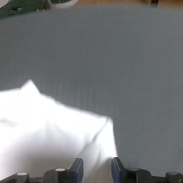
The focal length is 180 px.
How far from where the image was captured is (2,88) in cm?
22.1

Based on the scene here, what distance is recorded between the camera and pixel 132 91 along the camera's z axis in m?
0.198

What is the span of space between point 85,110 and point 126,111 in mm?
44

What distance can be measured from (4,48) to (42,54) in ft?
0.250

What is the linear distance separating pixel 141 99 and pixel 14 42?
20.9 centimetres

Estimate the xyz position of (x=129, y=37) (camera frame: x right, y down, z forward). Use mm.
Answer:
(52, -78, 240)

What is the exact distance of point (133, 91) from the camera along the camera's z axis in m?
0.199

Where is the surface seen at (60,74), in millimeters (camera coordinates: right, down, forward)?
(-38, -22, 219)

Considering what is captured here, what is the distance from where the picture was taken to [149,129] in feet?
0.576

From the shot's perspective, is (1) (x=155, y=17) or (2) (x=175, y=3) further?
(2) (x=175, y=3)

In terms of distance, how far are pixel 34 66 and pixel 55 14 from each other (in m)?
0.109

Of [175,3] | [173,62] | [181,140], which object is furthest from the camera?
[175,3]

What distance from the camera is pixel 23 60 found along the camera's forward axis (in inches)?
9.37

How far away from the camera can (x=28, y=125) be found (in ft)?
0.576

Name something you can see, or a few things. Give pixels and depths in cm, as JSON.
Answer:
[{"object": "bed", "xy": [165, 88], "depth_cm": 19.6}]

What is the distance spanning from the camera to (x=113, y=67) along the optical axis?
0.710 ft

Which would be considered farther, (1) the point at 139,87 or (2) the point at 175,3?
(2) the point at 175,3

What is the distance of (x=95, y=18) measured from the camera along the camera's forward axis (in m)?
0.262
